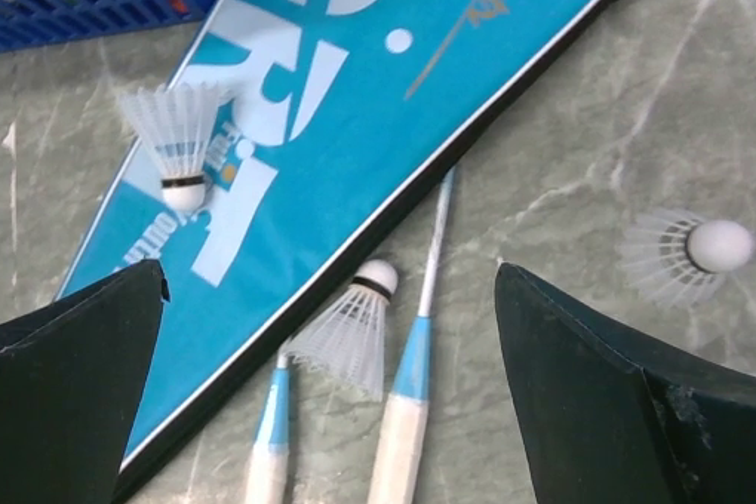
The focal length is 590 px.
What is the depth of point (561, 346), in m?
0.103
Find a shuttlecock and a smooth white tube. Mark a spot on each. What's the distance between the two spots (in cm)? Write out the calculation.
Shuttlecock: pixel (679, 255), depth: about 34.6 cm
Smooth white tube: pixel (405, 415), depth: about 33.7 cm
Difference in the image plane: about 18.9 cm
Depth difference = 34.6 - 33.7 = 0.9 cm
Distance = sqrt(difference in the image plane^2 + depth difference^2) = sqrt(18.9^2 + 0.9^2) = 18.9 cm
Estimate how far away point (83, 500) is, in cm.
10.7
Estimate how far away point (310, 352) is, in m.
0.324
